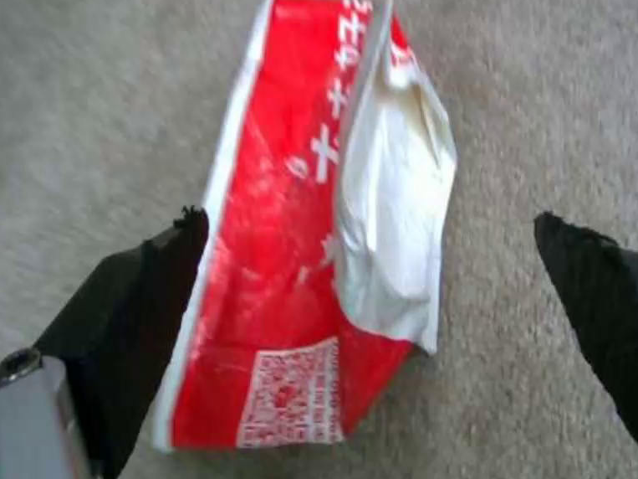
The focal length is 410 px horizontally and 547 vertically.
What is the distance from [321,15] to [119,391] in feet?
0.448

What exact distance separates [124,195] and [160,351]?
0.255 ft

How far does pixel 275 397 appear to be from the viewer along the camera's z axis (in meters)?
0.129

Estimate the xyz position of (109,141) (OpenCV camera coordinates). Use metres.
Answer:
(-0.084, -0.029, 0.166)

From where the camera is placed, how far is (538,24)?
0.649ft

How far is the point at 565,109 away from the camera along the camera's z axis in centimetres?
18.3

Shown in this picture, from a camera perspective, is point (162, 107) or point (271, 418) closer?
point (271, 418)

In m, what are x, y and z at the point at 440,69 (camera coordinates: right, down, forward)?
(0.057, -0.060, 0.186)

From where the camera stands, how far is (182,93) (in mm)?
175

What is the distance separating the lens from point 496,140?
0.575 ft

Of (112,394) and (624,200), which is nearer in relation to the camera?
(112,394)

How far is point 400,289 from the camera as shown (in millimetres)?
134

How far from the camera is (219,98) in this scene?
6.88 inches

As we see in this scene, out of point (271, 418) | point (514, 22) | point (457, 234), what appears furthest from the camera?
point (514, 22)

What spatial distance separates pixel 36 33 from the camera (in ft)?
0.592

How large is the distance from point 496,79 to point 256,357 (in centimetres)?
14.5
